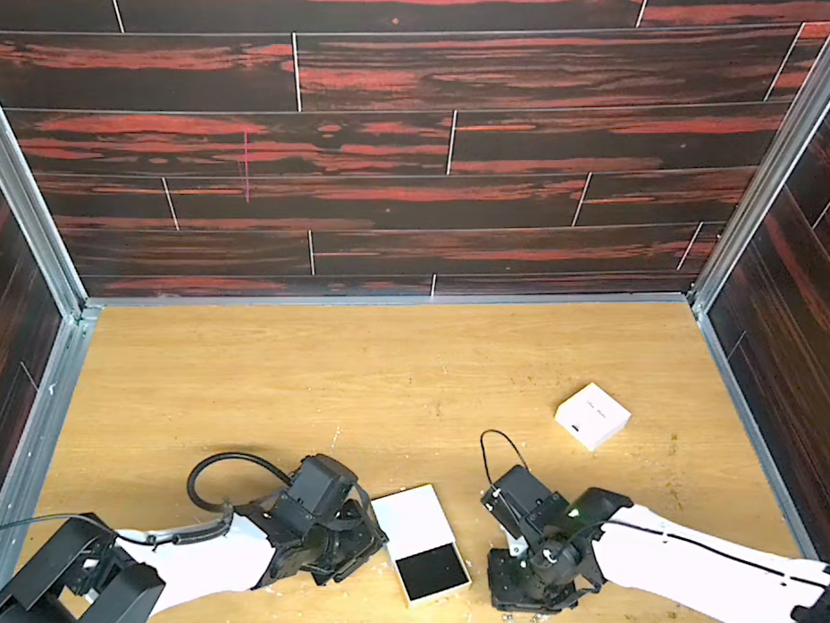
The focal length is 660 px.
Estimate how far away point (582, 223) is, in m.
1.104
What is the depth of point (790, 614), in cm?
45.7
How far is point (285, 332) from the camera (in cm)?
118.2
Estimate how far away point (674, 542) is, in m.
0.555
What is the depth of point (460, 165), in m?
1.021
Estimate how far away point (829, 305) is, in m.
0.932
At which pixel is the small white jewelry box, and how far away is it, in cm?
(591, 417), 103.0 cm
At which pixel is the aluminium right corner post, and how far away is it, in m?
(809, 109), 0.931 m
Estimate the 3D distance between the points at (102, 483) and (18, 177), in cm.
48.9
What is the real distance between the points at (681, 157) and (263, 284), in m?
0.733
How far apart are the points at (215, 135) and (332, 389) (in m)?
0.437
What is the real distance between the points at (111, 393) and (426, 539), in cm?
59.1
